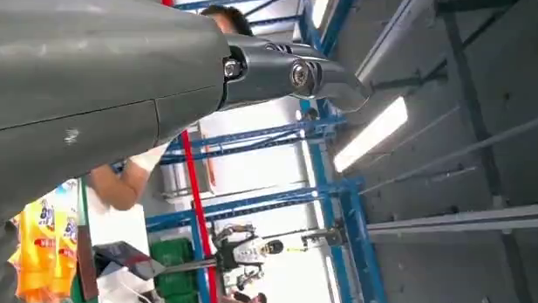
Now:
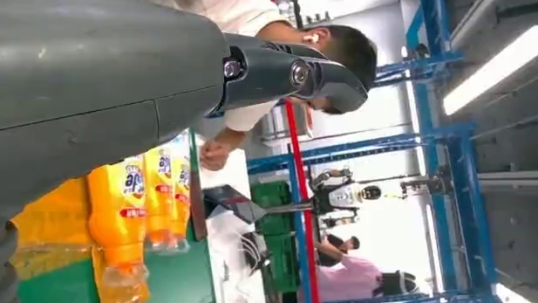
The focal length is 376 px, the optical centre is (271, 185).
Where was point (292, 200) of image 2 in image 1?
[195, 257]
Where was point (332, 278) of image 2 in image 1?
out of view
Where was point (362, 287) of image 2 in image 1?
out of view
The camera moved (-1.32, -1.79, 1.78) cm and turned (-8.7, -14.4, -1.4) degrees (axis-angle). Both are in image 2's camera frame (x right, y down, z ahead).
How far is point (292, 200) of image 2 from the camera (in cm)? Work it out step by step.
In image 1: (195, 257)
Lens distortion: small
With the camera's turn undone = (195, 257) rotated by (8.7, 14.4, 1.4) degrees = (290, 197)
Shift in y = 197 - 200 = -3 px, too small to triangulate
Depth by eye ≈ 229.0 cm
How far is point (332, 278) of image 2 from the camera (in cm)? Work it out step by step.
In image 1: out of view, so can't triangulate
Depth by eye ≈ 243.4 cm
